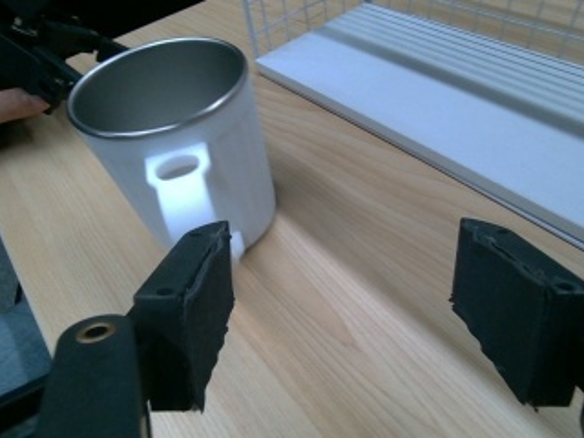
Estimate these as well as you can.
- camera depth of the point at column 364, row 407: 178 mm.
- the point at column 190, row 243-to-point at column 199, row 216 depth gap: 70 mm.
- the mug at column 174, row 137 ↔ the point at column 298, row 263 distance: 103 mm.
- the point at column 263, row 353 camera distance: 201 mm.
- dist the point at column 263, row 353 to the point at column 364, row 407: 55 mm.
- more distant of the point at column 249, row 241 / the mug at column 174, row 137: The point at column 249, row 241.
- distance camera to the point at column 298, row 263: 233 mm.
